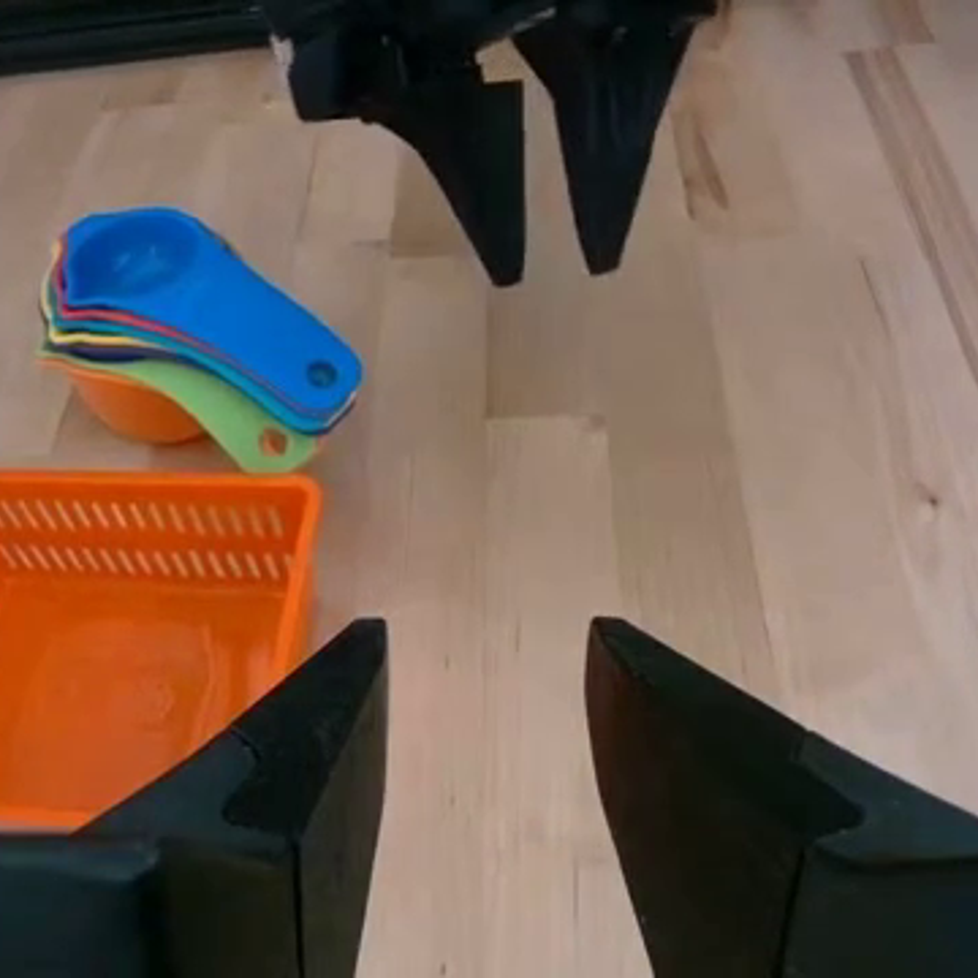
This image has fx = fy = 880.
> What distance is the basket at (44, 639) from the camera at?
32.5 centimeters.
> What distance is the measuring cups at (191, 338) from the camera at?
31.3 centimeters.
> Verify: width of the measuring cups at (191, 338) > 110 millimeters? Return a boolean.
False
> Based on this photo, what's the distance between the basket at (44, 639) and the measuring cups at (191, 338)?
12.4 centimeters.
